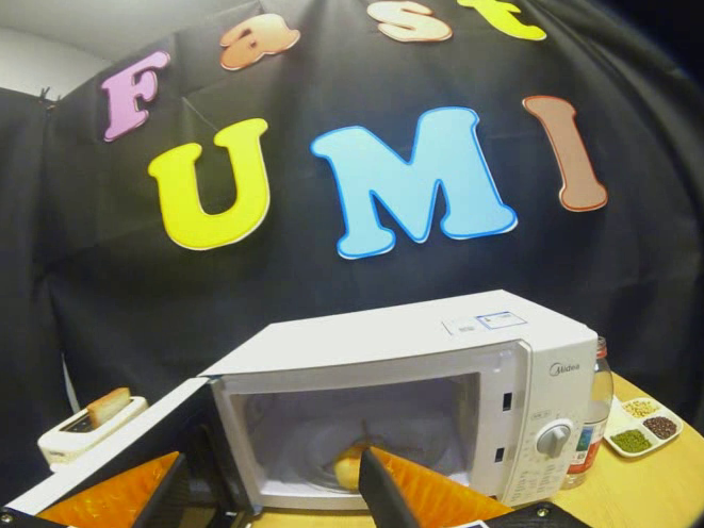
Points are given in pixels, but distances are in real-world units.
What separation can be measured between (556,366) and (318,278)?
1.669 ft

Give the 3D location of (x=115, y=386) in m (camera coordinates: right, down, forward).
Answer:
(-0.625, 0.364, 0.720)

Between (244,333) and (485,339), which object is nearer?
(485,339)

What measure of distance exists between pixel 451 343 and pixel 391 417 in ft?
0.84

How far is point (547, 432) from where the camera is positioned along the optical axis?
0.26m

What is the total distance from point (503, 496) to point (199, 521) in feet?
1.08

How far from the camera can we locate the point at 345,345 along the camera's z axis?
0.36m

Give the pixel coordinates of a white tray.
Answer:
[641,426]

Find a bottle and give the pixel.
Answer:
[592, 412]

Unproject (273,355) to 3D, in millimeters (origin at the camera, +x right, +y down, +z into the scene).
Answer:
(-84, 113, 359)

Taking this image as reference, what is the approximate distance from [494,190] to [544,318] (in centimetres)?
38.5

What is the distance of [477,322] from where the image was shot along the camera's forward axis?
369mm

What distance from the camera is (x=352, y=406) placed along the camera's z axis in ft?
1.78

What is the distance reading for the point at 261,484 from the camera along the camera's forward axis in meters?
0.32

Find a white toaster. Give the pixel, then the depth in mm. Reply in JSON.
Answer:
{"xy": [93, 429], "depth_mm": 330}

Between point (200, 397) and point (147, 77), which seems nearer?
point (200, 397)

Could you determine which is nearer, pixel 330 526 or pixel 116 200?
pixel 330 526

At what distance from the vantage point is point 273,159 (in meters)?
0.71

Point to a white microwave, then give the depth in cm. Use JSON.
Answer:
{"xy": [435, 370], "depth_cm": 29.8}

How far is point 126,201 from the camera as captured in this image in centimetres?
74.7

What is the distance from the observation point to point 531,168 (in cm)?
62.1
